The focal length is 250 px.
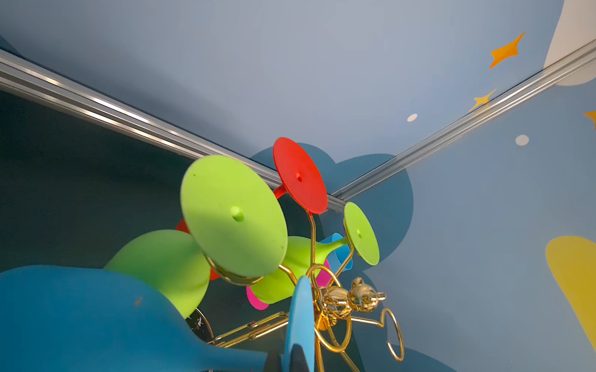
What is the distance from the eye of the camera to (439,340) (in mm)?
673

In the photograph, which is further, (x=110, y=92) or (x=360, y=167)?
(x=360, y=167)

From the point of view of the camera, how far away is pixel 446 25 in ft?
1.55

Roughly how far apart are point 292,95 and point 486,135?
563mm

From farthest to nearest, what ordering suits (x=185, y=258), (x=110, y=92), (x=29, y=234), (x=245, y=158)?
(x=245, y=158) > (x=110, y=92) > (x=29, y=234) > (x=185, y=258)

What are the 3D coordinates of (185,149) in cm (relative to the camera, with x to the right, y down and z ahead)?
(-20.8, -5.9, 45.4)

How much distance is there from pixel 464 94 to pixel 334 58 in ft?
1.28

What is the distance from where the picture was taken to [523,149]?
0.67 m

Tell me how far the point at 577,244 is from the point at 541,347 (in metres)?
0.23

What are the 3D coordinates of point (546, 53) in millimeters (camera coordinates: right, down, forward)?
(529, -260, 612)

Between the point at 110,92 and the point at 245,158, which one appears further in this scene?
the point at 245,158

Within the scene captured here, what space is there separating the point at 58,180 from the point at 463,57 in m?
0.72

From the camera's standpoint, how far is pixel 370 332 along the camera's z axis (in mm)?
779

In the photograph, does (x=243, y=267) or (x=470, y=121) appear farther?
(x=470, y=121)

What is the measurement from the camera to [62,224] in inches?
12.02

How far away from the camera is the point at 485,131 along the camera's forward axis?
0.73 metres

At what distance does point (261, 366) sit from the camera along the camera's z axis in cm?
10.0

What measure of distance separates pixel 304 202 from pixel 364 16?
330 millimetres

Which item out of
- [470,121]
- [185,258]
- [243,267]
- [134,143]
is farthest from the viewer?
[470,121]

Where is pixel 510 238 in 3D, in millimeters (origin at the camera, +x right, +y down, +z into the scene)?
(520, 124, 644)

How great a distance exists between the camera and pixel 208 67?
0.40 metres

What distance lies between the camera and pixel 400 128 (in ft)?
2.31

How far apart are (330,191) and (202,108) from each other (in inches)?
22.32
